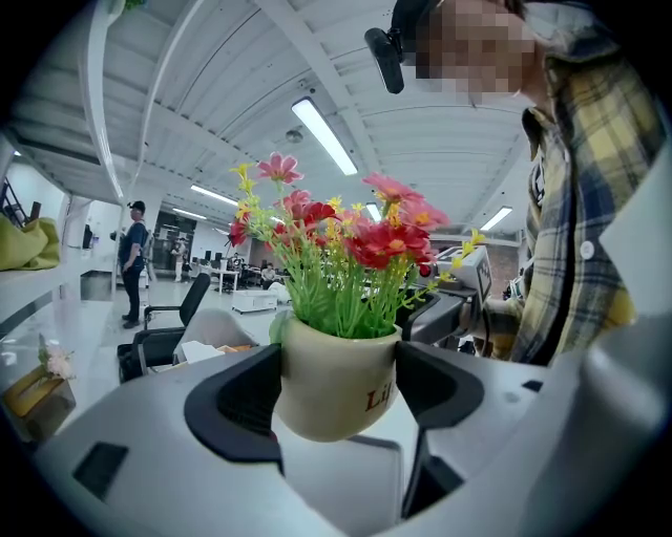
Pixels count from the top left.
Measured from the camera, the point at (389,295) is 91mm away.
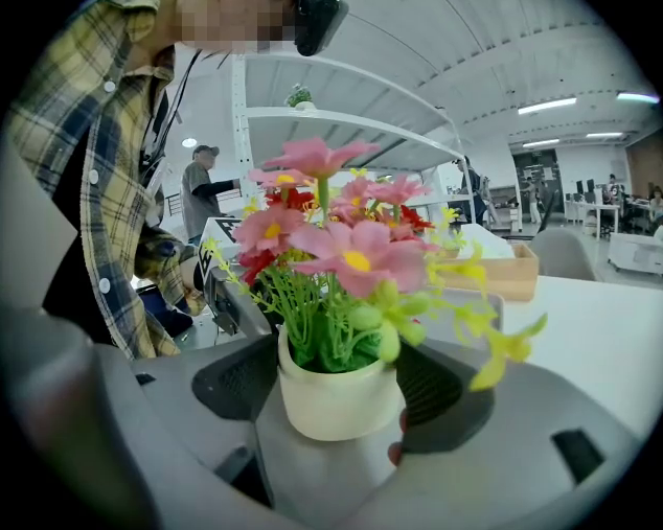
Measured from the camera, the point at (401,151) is 979mm away.
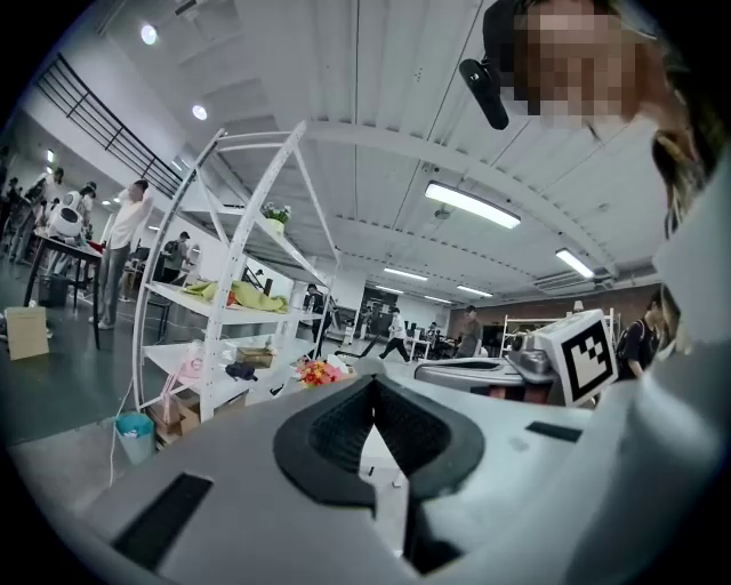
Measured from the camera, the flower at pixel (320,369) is 491mm away.
